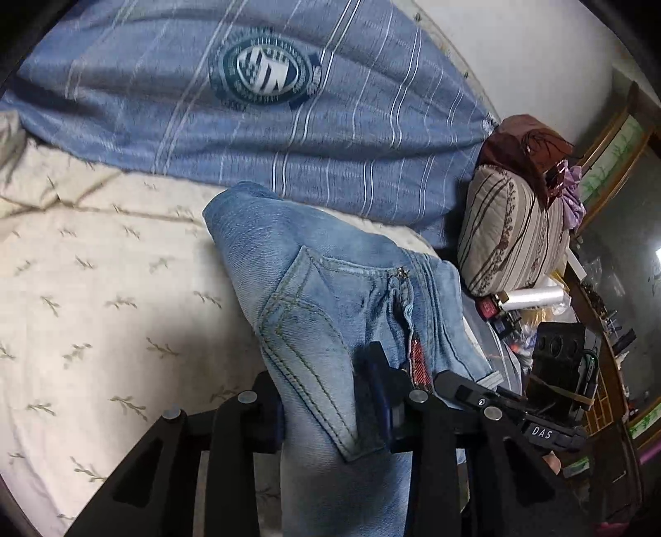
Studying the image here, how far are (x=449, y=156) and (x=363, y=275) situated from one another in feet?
1.646

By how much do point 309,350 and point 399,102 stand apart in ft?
1.478

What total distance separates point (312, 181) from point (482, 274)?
44.1 cm

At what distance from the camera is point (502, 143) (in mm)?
466

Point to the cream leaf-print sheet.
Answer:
(103,289)

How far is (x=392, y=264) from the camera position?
0.179 metres

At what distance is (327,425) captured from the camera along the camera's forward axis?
0.085m

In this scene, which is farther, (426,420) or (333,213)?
(333,213)

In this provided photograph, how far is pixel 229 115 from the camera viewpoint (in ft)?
0.799

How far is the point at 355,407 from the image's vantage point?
0.096 m

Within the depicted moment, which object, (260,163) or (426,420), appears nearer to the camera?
(426,420)

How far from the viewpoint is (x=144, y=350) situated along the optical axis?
0.428 ft

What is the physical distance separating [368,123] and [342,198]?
133 mm

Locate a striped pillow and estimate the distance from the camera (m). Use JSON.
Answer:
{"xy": [512, 240], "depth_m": 0.448}

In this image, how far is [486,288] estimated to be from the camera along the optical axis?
1.756 feet

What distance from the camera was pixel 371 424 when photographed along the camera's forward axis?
0.313 feet

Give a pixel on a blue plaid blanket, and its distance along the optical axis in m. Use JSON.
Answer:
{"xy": [289, 124], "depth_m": 0.282}

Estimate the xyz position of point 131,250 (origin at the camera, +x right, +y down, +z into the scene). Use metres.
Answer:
(-0.167, -0.028, 0.165)

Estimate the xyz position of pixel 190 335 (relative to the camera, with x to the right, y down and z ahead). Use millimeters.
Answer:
(-99, 37, 158)

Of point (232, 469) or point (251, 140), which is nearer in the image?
point (232, 469)
